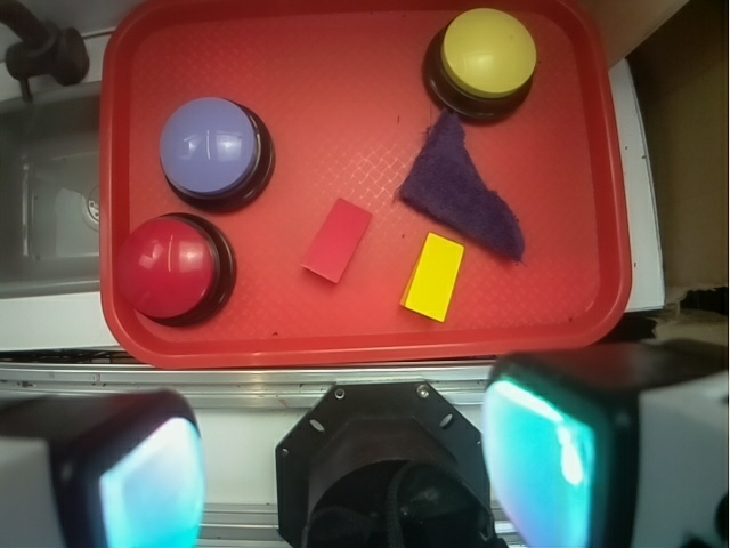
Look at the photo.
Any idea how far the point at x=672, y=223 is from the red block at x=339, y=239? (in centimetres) 29.1 cm
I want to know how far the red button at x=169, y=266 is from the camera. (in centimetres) 25.8 cm
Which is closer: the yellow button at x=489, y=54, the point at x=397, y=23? The yellow button at x=489, y=54
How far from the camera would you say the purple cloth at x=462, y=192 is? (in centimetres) 27.9 cm
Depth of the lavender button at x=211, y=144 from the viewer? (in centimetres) 26.2 cm
